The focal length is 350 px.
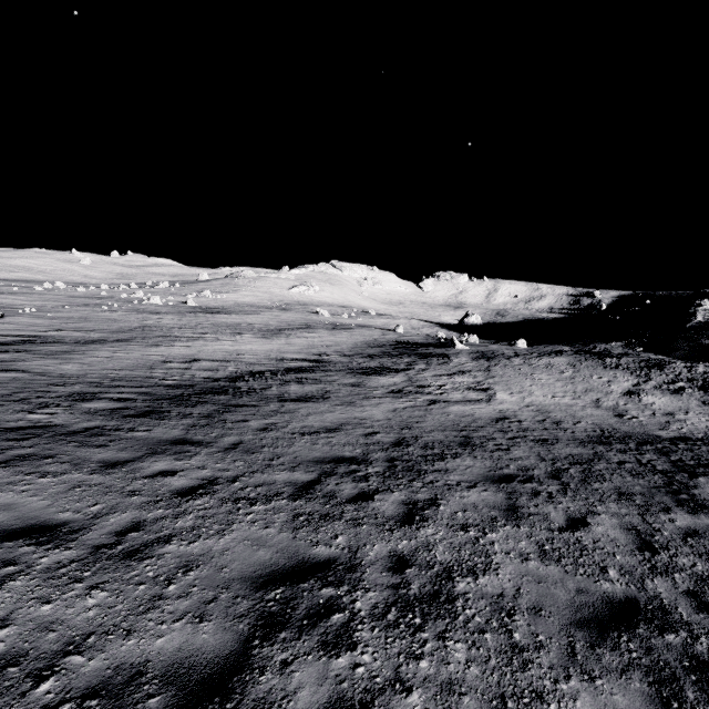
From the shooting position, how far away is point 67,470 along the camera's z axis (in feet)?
23.3

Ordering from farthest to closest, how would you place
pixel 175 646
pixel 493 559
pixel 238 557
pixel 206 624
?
1. pixel 493 559
2. pixel 238 557
3. pixel 206 624
4. pixel 175 646

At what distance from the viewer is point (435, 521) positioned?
252 inches

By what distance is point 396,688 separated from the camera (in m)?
3.34

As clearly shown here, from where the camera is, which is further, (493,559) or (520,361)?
(520,361)

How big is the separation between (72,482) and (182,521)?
2.67m

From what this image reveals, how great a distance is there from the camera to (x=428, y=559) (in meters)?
5.29

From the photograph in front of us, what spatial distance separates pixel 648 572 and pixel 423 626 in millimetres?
3941

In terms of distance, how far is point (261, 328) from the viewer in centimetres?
4031

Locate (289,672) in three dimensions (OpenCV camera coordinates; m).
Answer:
(-0.62, 3.06, 3.40)

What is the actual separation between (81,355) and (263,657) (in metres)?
22.3

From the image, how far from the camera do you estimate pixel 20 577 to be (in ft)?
14.1

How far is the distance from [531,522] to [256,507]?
508cm

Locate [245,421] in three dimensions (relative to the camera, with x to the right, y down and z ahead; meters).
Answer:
(-3.52, 2.16, 11.44)

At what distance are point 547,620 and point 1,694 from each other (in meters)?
5.51

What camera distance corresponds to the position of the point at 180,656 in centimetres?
348

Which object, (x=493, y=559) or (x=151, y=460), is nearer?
(x=493, y=559)

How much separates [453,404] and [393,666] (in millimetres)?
13861

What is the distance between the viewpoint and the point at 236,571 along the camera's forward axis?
4.73 m

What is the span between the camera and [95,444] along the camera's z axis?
8586 mm

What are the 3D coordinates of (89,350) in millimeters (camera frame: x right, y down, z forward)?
(-16126, -236, 21547)

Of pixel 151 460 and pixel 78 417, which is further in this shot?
pixel 78 417

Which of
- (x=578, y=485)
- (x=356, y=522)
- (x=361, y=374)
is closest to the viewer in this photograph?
(x=356, y=522)
